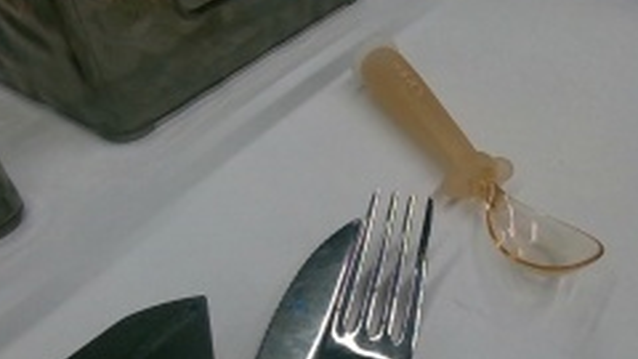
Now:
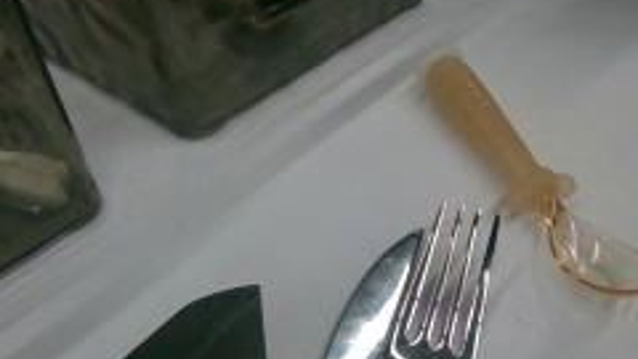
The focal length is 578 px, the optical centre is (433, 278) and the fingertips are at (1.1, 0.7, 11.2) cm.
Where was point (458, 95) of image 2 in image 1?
[394, 86]
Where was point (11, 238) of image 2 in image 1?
out of view
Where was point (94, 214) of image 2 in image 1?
[16, 222]
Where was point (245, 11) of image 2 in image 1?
[168, 9]
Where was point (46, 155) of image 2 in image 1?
out of view
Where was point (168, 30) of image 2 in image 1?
[84, 29]
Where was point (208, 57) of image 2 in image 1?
[132, 57]
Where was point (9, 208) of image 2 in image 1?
out of view
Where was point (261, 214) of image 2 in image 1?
[194, 213]
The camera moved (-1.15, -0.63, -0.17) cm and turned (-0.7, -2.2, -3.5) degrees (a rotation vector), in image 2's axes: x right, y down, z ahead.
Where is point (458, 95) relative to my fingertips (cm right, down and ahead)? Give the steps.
Match in image 1: (394, 86)
Lens distortion: small
With the camera's turn undone = (394, 86) rotated by (0.7, 2.2, 3.5) degrees = (428, 77)
Parallax in x = 428 - 458 = -30 px
Pixels from centre = 428 - 433 = -5 px
Depth = (focal length × move right - pixels from centre × move ahead) / parallax = (578 × (-1.15) - (-5) × (-0.17)) / (-30) = (-664.7 - 0.85) / (-30) = -665.55 / (-30) = 22.2 cm
Right of the camera = (x - centre x) × depth / focal length = (458 - 433) × 22.2 / 578 = 1.0 cm
Down from the camera = (y - centre y) × depth / focal length = (95 - 278) × 22.2 / 578 = -7.0 cm
From the fingertips = (right, down, depth) - fingertips = (1.0, -7.0, 22.2) - (1.1, 0.7, 11.2) = (-0.1, -7.7, 11.0) cm
Is that point where the fingertips would close? no
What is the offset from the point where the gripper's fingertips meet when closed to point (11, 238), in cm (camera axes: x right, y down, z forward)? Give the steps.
Match in image 1: out of view, so can't triangulate
Estimated depth ≈ 15.4 cm
Right of the camera ≈ -11.4 cm
Down from the camera ≈ -1.1 cm
From the fingertips = (right, down, depth) - fingertips = (-11.4, -1.1, 15.4) - (1.1, 0.7, 11.2) = (-12.5, -1.8, 4.2) cm
Is that point where the fingertips would close? no
